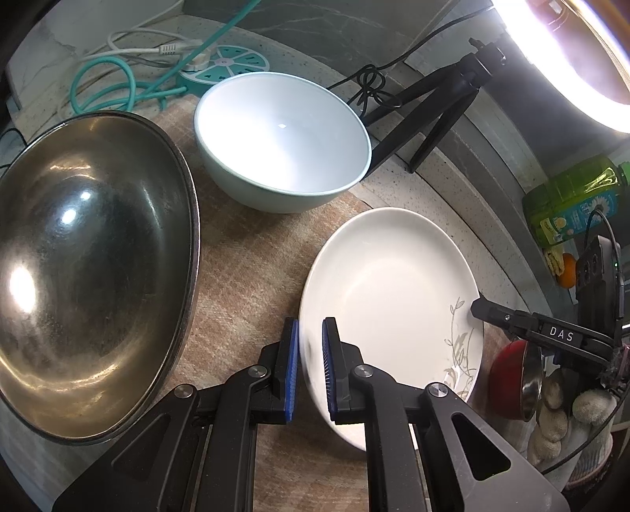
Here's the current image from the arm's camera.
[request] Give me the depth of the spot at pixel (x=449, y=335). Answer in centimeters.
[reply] Depth: 18.9 centimeters.
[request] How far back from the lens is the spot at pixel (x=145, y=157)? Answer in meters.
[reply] 0.078 meters.
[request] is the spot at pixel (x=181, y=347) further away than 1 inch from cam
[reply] Yes
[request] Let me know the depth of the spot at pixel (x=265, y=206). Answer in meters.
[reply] Somewhere near 0.129 meters.
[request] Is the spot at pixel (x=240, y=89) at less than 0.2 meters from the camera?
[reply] Yes
